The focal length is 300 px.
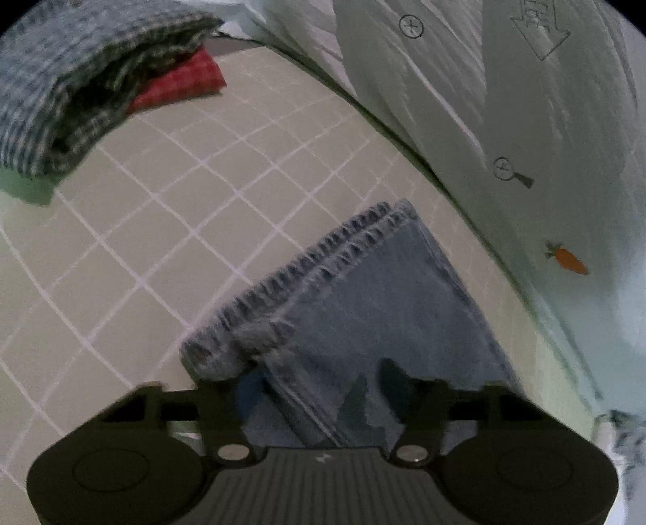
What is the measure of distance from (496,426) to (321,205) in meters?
0.204

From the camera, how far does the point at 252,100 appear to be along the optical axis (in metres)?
0.245

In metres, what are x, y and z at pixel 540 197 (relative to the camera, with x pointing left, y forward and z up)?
(-0.249, 0.267, 0.108)

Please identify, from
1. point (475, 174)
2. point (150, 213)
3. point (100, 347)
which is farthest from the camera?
point (475, 174)

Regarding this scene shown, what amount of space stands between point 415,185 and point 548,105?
0.614ft

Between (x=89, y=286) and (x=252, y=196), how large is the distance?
0.417 ft

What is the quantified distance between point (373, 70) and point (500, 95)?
148mm

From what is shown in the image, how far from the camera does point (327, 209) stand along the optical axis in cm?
23.6

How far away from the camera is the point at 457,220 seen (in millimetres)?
349

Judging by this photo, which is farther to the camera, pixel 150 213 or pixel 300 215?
pixel 300 215

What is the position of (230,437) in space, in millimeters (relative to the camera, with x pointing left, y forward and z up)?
(23, 65, -35)

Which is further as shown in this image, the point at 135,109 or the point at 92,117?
the point at 135,109

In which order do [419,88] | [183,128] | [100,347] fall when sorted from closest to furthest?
[100,347] → [183,128] → [419,88]

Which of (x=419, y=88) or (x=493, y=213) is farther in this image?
(x=493, y=213)

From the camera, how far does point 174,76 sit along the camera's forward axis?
7.29 inches

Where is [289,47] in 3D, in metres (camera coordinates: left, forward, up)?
(0.044, 0.300, 0.324)

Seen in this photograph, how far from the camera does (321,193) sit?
9.44 inches

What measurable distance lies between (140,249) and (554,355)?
1.887 feet

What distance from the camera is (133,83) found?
6.25 inches

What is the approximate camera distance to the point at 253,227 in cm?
19.5

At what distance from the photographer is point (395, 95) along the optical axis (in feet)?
0.953

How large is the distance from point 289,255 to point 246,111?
15.3 centimetres

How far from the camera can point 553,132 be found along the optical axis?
20.7 cm
